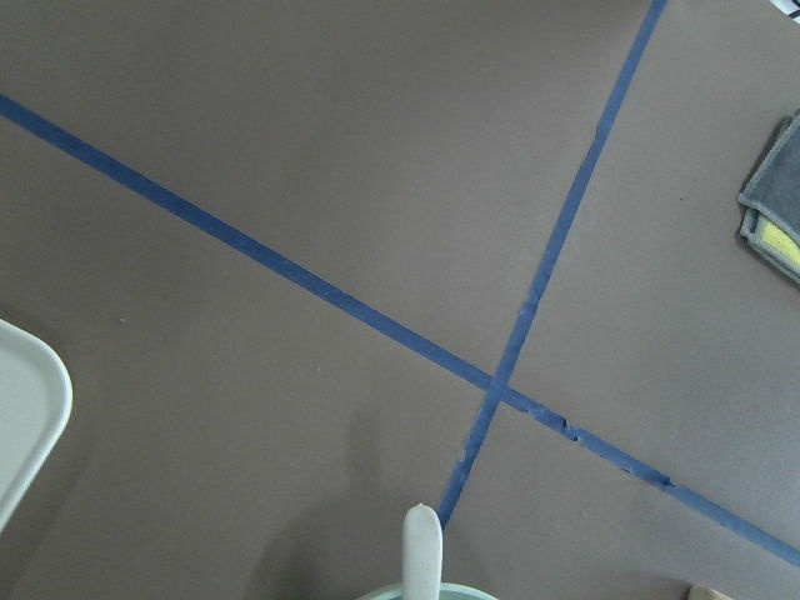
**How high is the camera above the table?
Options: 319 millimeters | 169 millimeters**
319 millimeters

